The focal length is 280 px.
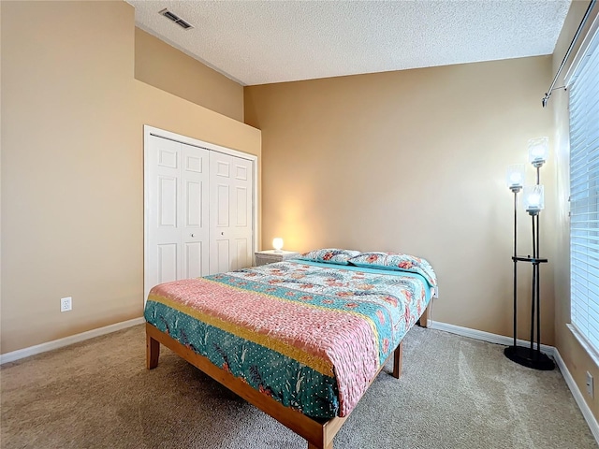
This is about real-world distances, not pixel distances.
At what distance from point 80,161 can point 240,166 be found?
1.94 m

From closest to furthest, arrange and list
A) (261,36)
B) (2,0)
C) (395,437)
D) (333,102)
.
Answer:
(395,437) < (2,0) < (261,36) < (333,102)

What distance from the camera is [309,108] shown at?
3832 mm

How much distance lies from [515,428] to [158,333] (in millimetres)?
2203

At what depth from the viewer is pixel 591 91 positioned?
63.9 inches

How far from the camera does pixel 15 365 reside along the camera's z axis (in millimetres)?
2062

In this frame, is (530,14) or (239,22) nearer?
(530,14)

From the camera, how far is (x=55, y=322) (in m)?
2.37

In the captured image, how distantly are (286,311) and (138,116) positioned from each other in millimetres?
2673

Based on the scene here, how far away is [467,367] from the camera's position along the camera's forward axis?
7.04 feet

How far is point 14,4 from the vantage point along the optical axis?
2.14 metres

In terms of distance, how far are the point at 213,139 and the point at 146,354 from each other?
2.62m

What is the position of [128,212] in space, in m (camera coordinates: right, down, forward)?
(-1.76, -0.12, 2.84)

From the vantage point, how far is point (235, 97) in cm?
439

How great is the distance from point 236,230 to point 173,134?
152cm

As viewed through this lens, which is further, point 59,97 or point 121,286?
point 121,286

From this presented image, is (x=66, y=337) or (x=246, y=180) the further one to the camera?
(x=246, y=180)

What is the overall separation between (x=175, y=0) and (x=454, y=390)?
391 centimetres

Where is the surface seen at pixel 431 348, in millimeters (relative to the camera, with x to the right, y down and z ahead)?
(1178, 1103, 2457)

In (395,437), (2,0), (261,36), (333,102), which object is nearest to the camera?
(395,437)

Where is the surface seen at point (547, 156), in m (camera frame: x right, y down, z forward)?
(2.13, -0.58, 2.37)

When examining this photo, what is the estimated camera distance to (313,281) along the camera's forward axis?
87.1 inches

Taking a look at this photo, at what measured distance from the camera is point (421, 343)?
255cm
